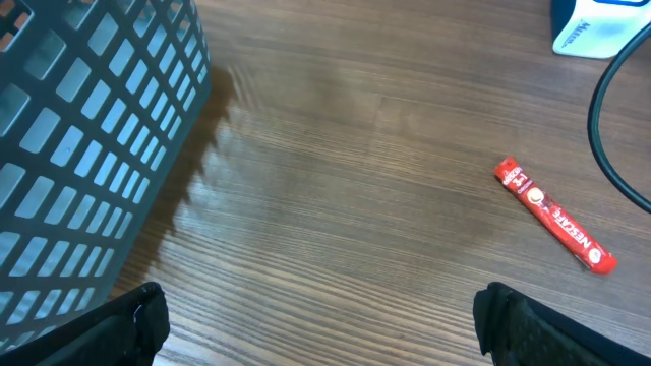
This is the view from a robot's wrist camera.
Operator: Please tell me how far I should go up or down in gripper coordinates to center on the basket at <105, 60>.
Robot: Up: 5.0 centimetres.
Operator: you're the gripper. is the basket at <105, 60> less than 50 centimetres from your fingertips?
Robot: Yes.
